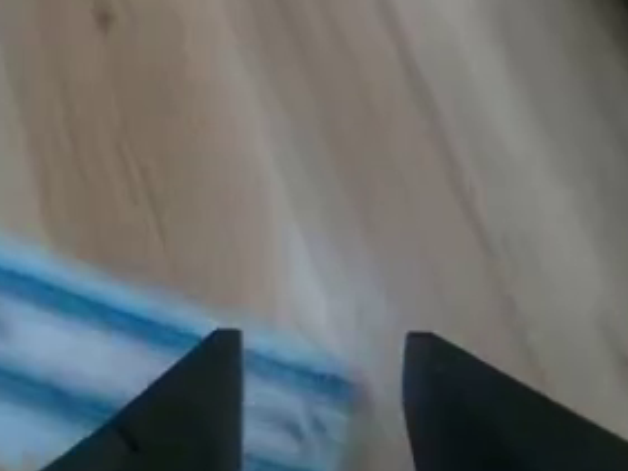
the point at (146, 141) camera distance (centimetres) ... 13.0
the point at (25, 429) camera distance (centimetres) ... 11.2
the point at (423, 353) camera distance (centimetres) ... 10.0
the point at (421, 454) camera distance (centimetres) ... 9.8
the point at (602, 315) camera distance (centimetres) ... 13.8
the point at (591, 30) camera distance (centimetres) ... 15.6
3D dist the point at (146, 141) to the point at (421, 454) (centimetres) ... 7.2
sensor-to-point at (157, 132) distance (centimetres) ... 13.1
